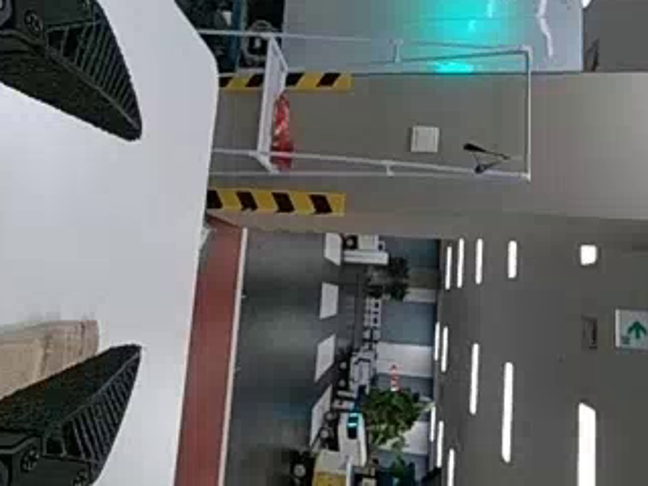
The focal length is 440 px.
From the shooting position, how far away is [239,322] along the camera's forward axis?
3162 millimetres

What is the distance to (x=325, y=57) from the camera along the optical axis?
2.199 metres

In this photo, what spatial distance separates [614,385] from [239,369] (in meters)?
2.744

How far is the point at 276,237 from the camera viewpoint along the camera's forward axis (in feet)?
13.230

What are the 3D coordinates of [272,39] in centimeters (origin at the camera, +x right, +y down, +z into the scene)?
(-22.6, -88.7, 189.2)

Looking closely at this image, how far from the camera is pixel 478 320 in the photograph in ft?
26.705

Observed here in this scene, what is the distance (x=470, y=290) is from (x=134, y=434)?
30.924ft

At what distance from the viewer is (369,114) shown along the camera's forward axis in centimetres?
214.0

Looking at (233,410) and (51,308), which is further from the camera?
(233,410)

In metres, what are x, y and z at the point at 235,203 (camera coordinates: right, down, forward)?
(-0.447, -0.200, 2.208)

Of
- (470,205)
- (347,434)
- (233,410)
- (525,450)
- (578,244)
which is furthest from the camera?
(347,434)

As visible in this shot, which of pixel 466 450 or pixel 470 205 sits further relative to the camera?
pixel 466 450

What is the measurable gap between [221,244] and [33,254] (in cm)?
246.3

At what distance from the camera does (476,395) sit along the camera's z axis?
780.7 centimetres

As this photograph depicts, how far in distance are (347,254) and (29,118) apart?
8.927m

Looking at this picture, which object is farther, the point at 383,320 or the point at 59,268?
the point at 383,320

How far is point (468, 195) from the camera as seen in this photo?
2009 millimetres

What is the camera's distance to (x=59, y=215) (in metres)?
0.321

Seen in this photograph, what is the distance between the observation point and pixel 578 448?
374.4 cm

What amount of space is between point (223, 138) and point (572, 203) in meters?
1.661

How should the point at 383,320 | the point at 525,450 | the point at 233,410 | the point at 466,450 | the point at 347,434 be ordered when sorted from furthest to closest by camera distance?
1. the point at 383,320
2. the point at 466,450
3. the point at 347,434
4. the point at 525,450
5. the point at 233,410

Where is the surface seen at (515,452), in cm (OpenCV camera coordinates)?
(238.9, 262.3, 552.0)

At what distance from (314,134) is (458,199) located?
75.5 centimetres
